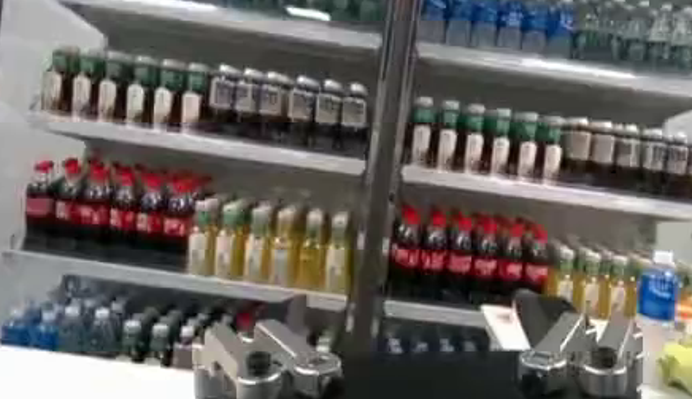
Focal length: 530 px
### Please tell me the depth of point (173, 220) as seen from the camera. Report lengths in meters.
1.43 meters

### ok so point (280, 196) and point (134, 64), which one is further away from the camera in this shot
Point (280, 196)

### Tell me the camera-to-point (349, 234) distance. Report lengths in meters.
1.43 meters

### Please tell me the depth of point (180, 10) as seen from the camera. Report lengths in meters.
1.47 meters

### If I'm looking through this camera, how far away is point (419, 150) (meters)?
1.41 meters

